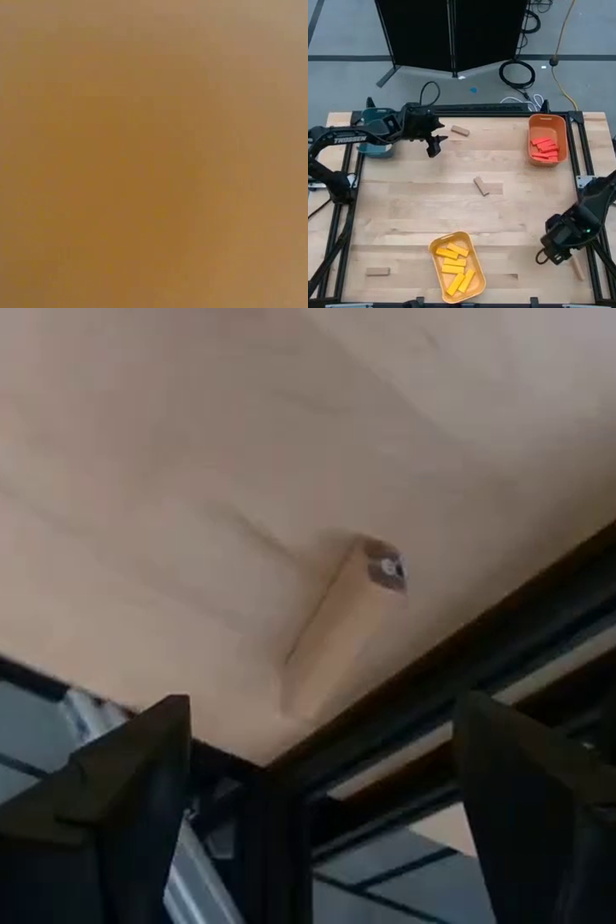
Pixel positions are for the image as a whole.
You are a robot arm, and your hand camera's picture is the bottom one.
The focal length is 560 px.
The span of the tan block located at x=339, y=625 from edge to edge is 2 cm.
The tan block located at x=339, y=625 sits 20 cm from the camera.
